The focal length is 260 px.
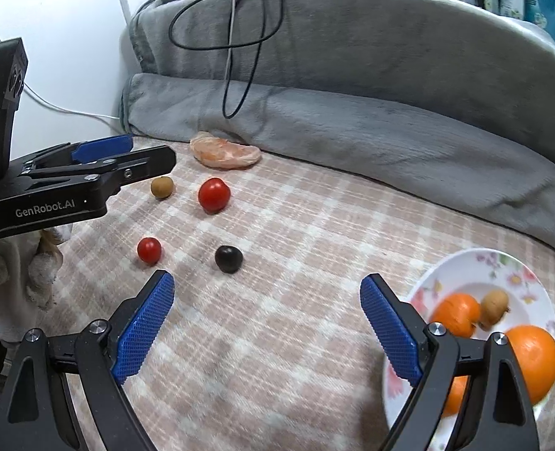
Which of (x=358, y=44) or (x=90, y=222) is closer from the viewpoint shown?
(x=358, y=44)

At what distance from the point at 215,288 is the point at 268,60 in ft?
0.86

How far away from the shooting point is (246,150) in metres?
0.28

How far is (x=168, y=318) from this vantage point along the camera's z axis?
0.620ft

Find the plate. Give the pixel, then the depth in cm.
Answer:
[467,258], 16.0 cm

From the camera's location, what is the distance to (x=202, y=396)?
0.15 meters

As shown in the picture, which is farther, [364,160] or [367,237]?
[364,160]

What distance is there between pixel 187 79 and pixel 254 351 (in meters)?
0.37

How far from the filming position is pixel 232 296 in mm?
200

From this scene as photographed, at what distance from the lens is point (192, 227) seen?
0.25 meters

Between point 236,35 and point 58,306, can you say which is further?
point 236,35

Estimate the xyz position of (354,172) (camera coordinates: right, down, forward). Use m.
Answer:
(0.086, -0.057, 0.269)

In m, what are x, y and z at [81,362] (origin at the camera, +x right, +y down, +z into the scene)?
(-0.056, 0.042, 0.050)

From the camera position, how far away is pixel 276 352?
0.17m

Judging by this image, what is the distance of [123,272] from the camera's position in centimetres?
21.7

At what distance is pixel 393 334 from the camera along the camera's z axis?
3.22 inches

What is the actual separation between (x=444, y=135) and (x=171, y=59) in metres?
0.39

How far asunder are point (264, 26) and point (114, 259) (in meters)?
0.30
